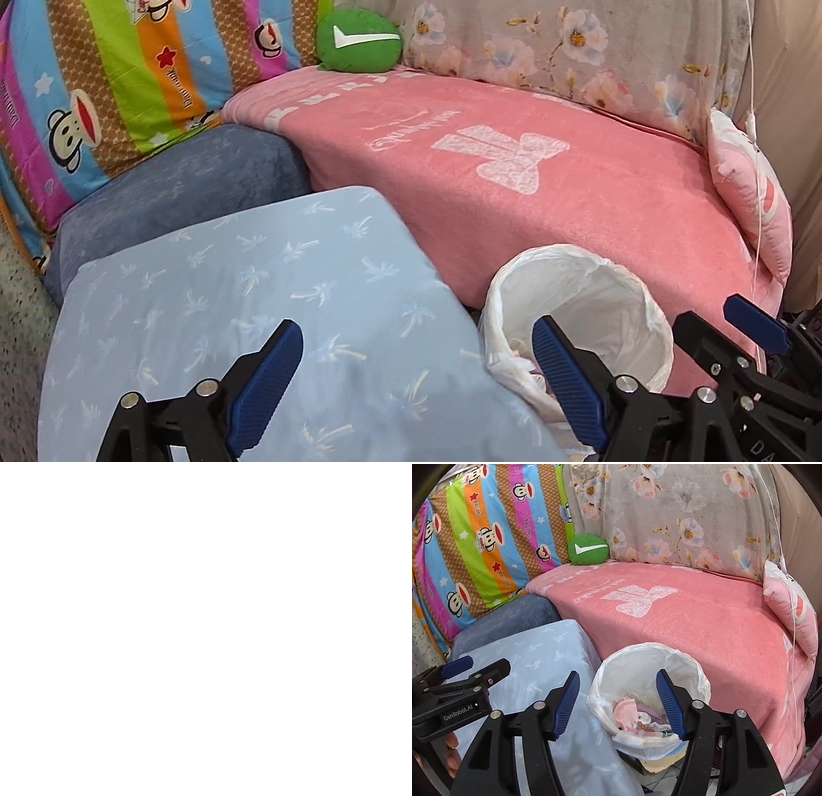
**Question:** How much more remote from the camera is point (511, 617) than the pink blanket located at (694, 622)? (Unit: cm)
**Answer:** 31.6 cm

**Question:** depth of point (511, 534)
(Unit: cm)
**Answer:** 71.8 cm

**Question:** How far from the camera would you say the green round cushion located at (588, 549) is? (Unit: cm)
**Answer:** 114.2 cm

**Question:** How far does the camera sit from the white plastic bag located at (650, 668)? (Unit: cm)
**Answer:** 42.5 cm

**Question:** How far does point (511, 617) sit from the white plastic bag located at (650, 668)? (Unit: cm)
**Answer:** 76.6 cm

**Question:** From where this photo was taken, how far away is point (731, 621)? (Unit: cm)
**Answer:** 38.7 cm

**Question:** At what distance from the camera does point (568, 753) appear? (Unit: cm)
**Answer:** 20.8 cm

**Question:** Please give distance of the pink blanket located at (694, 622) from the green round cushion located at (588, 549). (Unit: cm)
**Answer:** 108.7 cm

